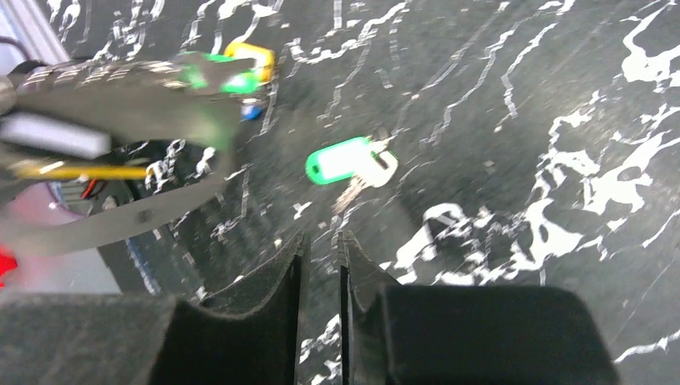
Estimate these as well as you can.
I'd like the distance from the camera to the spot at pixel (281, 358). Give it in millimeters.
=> It's 72 mm away.
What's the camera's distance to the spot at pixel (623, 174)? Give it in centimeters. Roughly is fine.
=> About 15 cm from the camera.
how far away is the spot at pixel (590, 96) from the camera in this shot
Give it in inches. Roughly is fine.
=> I'd say 6 in.
